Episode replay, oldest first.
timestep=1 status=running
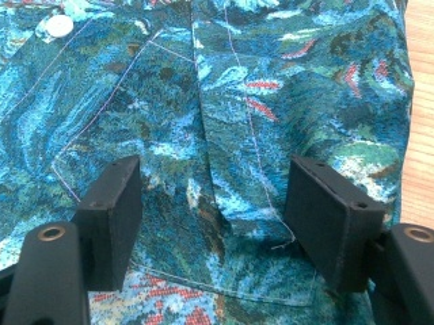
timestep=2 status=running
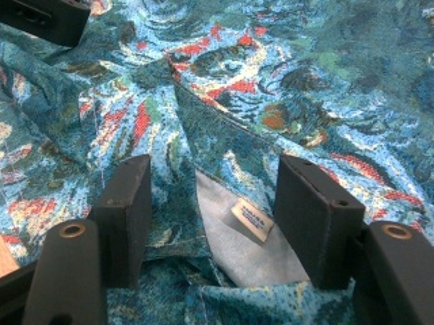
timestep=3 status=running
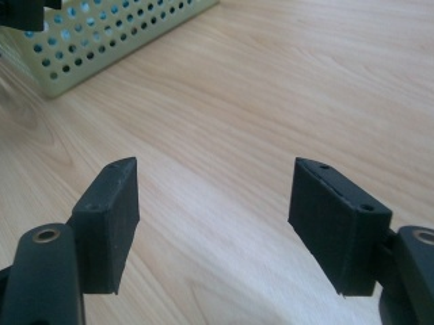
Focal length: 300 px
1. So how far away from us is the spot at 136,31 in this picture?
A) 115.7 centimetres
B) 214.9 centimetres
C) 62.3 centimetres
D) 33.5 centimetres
D) 33.5 centimetres
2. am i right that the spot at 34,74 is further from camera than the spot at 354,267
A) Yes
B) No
A) Yes
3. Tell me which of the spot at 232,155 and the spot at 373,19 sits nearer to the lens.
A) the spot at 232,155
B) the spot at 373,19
A) the spot at 232,155
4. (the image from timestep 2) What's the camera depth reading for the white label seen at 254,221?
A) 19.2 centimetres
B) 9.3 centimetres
B) 9.3 centimetres
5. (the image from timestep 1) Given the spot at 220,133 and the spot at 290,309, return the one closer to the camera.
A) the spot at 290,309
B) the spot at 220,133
A) the spot at 290,309
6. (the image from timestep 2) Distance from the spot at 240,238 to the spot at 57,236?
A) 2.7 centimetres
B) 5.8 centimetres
B) 5.8 centimetres
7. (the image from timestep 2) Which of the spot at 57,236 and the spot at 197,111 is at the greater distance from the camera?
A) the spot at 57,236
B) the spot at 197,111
B) the spot at 197,111
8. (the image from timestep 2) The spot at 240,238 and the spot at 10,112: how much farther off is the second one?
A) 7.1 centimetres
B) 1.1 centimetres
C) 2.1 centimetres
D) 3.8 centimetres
D) 3.8 centimetres
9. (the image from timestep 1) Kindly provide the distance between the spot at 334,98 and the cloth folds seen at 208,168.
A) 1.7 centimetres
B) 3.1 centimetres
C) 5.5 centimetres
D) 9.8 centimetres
D) 9.8 centimetres
